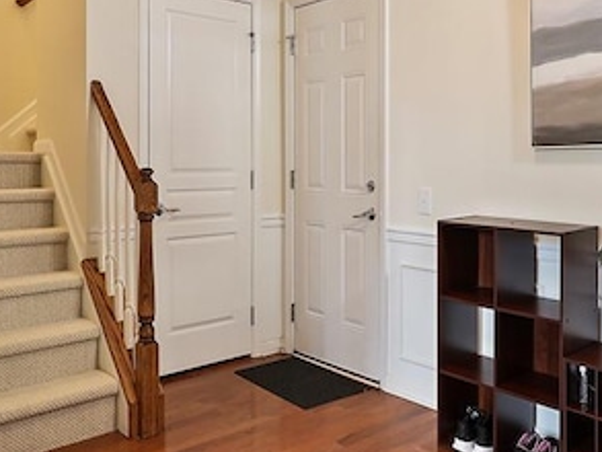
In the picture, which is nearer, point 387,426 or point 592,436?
point 592,436

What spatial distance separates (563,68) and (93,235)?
2.40 metres

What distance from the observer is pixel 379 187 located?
331 centimetres

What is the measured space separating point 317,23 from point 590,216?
199cm

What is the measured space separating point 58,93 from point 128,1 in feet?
2.23

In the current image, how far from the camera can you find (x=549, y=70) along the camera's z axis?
2.42 meters

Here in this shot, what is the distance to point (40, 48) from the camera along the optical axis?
3.83 metres

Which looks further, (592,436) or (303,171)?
(303,171)

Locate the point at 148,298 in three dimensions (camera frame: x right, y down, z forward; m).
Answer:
(-0.65, 0.30, 2.92)

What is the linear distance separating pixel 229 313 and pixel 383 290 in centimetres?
102

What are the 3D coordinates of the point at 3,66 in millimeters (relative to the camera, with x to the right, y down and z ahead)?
(-2009, -1103, 4464)

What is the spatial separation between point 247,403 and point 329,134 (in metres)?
1.49

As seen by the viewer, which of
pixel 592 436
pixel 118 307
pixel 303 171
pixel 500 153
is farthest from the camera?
pixel 303 171

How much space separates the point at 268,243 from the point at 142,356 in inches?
50.1

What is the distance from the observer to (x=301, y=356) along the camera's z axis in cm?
396

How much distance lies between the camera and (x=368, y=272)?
135 inches

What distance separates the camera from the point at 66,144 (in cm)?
351

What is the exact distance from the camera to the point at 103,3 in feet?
10.8

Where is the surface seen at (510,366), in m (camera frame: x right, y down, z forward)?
(0.85, 0.56, 2.57)

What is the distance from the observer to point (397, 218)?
10.6ft

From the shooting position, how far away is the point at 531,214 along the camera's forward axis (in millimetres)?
2608

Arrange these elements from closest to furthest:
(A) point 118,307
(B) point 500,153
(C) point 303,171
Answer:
(B) point 500,153, (A) point 118,307, (C) point 303,171

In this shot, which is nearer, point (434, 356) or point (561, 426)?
point (561, 426)
